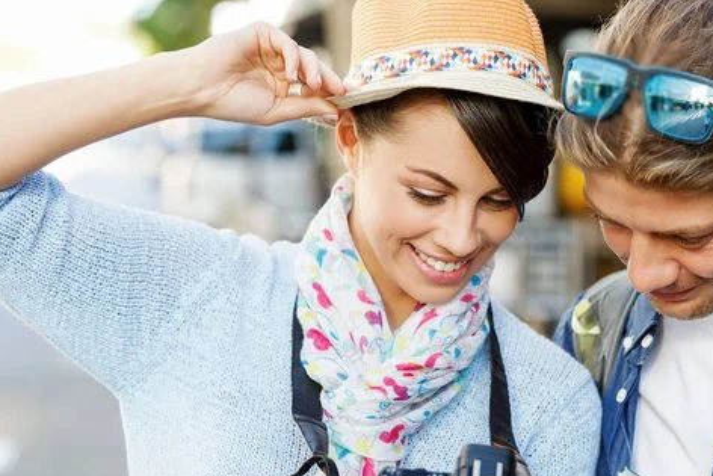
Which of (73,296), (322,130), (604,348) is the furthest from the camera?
(322,130)

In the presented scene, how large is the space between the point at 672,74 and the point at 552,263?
4.58 meters

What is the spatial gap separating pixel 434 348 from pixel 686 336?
2.08 feet

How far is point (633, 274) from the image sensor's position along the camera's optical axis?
2.17m

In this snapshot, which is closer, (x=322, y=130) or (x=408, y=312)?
(x=408, y=312)

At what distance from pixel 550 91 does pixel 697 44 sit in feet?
1.03

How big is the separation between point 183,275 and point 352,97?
50cm

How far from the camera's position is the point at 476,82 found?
6.70 ft

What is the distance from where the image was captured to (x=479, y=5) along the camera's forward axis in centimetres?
215

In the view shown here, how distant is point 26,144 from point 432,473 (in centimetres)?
94

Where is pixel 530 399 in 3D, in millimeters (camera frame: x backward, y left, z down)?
(-2263, -372, 345)

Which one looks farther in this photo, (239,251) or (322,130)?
(322,130)

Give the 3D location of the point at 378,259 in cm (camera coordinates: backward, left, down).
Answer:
(-230, -5, 5)

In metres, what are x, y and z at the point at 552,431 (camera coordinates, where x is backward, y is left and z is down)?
(-2.25, -0.41, 0.41)

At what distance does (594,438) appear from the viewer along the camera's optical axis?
2330mm

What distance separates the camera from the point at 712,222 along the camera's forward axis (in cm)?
209

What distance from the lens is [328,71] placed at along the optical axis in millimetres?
2178

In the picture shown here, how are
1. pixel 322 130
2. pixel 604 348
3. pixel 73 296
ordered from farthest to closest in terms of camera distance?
pixel 322 130, pixel 604 348, pixel 73 296

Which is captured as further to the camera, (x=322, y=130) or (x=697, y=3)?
(x=322, y=130)

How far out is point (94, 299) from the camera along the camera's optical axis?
6.74 ft

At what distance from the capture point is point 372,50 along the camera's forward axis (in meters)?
2.21

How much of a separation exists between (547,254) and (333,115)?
14.4 feet

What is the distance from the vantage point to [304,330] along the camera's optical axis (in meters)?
2.21
